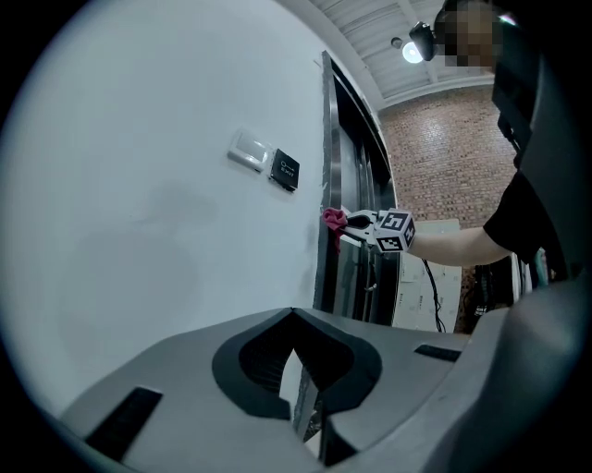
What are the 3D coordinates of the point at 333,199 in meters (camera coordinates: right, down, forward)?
(0.124, -0.105, 0.429)

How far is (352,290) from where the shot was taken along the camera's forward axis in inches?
39.09

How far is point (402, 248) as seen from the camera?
0.266 metres

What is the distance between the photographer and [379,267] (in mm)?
1622

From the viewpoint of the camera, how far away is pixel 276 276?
29.7 centimetres

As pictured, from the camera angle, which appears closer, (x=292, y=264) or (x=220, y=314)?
(x=220, y=314)

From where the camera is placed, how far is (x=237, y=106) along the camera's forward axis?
0.247 metres

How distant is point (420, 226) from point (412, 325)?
135.2 cm

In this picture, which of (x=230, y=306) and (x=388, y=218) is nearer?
(x=230, y=306)

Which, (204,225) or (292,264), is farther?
(292,264)

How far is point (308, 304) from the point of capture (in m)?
0.358

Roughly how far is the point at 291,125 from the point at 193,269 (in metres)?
0.458

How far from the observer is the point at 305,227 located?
0.377 m

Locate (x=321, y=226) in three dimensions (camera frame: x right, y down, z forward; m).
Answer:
(0.081, -0.015, 0.412)

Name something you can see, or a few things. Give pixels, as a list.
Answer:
- brick wall [444,148]

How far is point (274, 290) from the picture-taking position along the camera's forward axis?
29.0cm

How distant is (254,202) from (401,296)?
213.5 centimetres

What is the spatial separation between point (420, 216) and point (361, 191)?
62.06 inches
